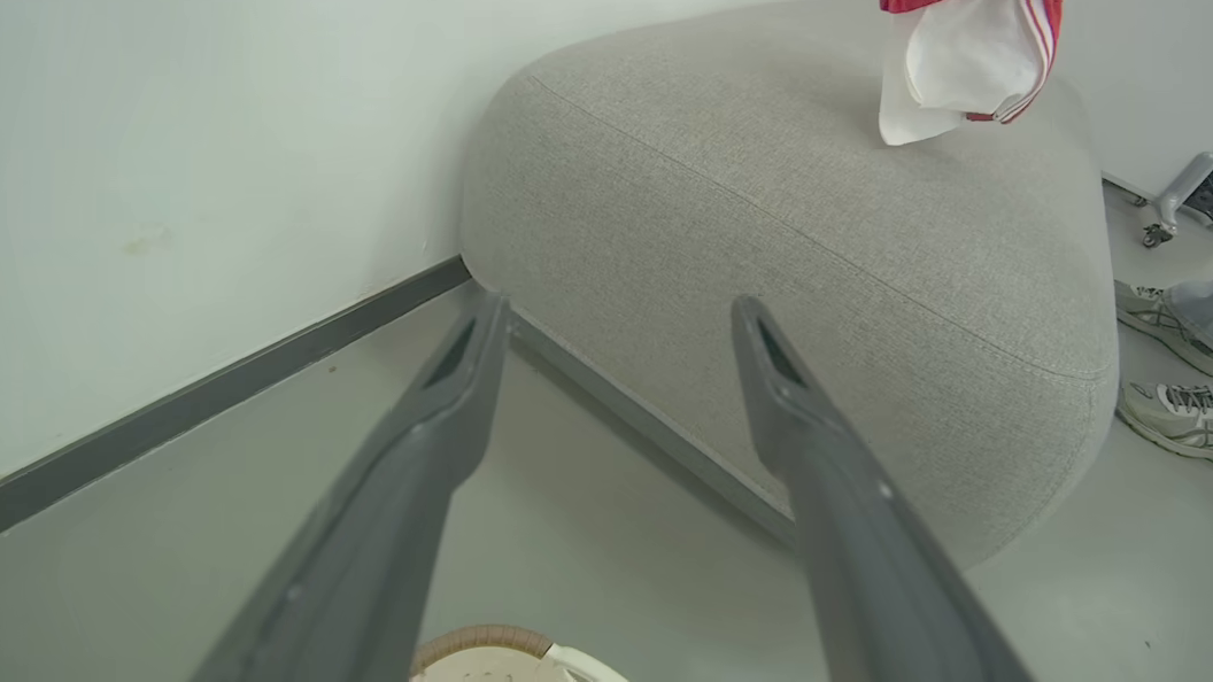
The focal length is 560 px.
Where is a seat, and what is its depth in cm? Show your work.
Position in the image: (794, 201)
Edge pixels: (485, 111), (1116, 400)
Span in pixels = √((1116 − 485)² + (400 − 111)²) = 694 px
Actual span ≈ 52.8 cm
Depth = focal length × actual span / span in pixels = 560 × 52.8 / 694 = 42.6 cm
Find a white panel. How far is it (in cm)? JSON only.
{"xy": [967, 55], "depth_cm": 37.4}
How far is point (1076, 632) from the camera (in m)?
0.561
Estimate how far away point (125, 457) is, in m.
0.456
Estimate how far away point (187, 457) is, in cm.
48.0
